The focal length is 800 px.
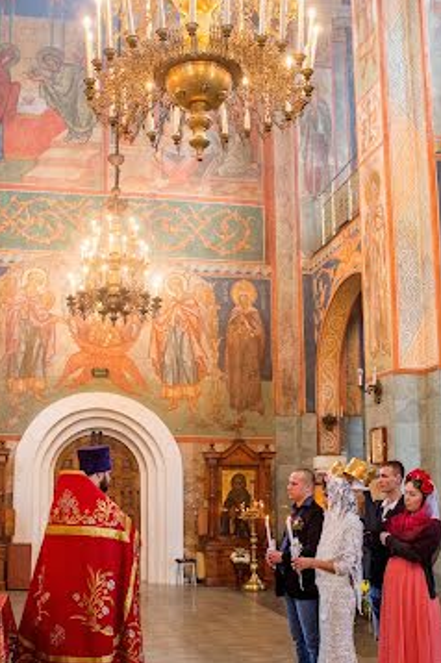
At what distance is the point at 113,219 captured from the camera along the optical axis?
1362cm

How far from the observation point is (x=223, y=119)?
24.2 feet

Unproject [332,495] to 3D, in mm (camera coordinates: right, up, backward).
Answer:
(698, -1023, -4964)

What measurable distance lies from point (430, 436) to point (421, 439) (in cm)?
20

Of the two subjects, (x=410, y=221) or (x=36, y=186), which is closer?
(x=410, y=221)

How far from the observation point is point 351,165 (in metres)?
15.9

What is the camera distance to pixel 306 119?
16.8 metres

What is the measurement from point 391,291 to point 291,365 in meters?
6.19

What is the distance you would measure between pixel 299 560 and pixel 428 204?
6.31 metres

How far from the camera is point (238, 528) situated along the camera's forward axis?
49.7 feet

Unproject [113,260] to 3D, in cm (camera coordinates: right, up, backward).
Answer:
(-173, 115, -1298)

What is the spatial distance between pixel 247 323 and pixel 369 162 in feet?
19.0

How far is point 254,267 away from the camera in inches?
655

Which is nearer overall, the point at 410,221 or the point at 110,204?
the point at 410,221

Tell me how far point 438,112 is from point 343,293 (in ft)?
16.1

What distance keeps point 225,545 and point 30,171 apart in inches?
329

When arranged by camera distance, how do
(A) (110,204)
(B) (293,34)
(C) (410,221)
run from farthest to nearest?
(B) (293,34) > (A) (110,204) > (C) (410,221)

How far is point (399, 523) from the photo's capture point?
516cm

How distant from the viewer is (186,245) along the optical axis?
16473mm

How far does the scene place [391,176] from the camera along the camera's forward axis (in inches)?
414

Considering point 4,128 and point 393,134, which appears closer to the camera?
point 393,134

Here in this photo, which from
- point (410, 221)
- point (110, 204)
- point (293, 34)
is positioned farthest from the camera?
point (293, 34)

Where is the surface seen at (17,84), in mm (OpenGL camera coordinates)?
(-4192, 5084, -16748)
